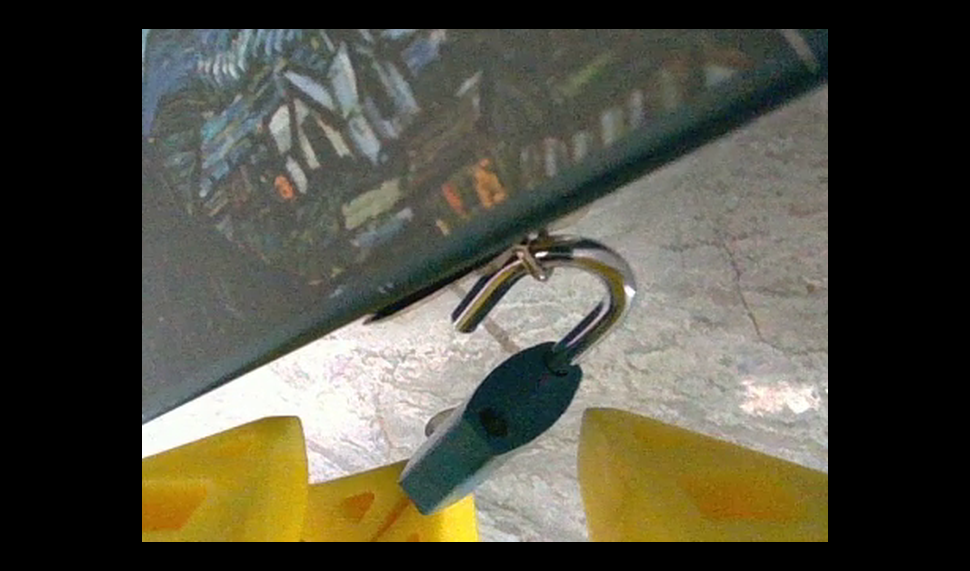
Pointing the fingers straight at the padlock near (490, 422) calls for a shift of 0.7 cm to the right and 0.1 cm up.
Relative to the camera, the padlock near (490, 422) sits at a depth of 9.6 cm.
